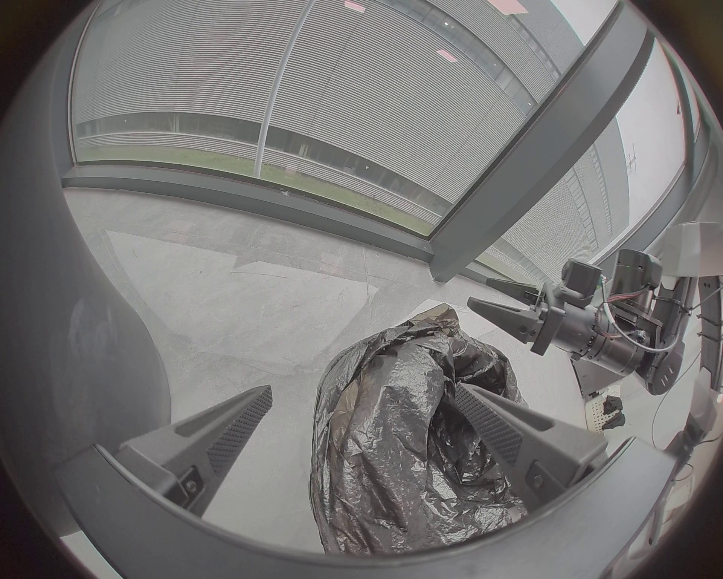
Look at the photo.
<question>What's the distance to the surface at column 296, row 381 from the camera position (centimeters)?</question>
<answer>Roughly 30 cm from the viewpoint.</answer>
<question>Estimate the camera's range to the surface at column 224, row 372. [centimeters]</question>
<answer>Depth: 25 cm.</answer>
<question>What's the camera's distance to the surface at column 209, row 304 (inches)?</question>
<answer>It's about 11 in away.</answer>
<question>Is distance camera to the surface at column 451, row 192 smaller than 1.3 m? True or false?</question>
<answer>true</answer>
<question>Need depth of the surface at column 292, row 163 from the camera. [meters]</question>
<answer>About 0.43 m.</answer>
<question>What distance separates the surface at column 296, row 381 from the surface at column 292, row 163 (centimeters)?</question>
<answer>It's about 50 cm.</answer>
